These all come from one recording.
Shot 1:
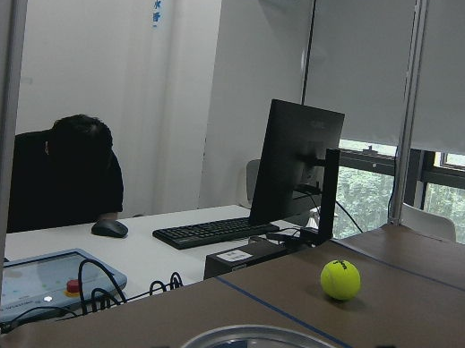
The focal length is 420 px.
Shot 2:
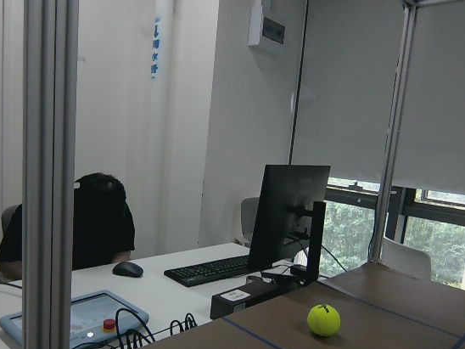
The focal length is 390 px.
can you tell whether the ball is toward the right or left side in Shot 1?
right
